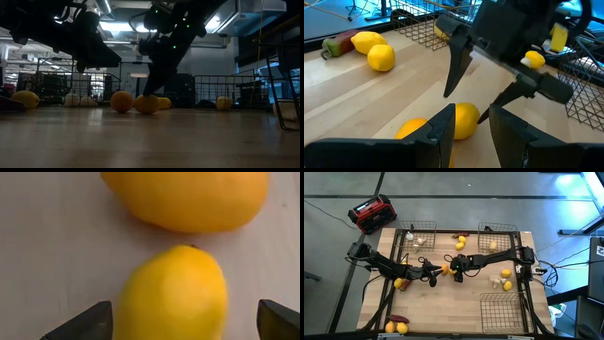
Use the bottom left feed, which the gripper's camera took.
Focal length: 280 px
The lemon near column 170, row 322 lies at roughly 10.8 cm from the camera.
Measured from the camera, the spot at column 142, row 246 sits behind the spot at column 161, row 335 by 5.1 cm.
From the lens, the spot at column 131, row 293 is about 11.7 cm away.
